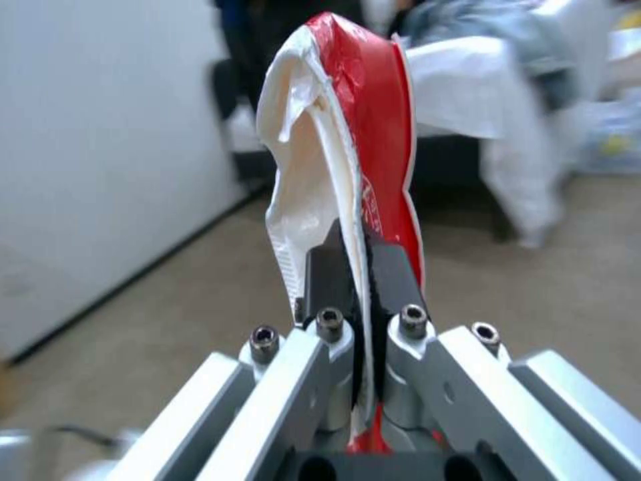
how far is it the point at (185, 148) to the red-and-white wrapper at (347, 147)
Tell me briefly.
About 2.5 m apart.
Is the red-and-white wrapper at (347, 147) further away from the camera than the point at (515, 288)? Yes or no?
no
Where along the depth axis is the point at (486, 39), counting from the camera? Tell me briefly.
Around 1.1 m.
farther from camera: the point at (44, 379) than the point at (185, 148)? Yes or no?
no
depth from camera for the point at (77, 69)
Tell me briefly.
About 1.9 m.
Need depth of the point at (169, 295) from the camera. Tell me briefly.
Roughly 2.0 m from the viewpoint.
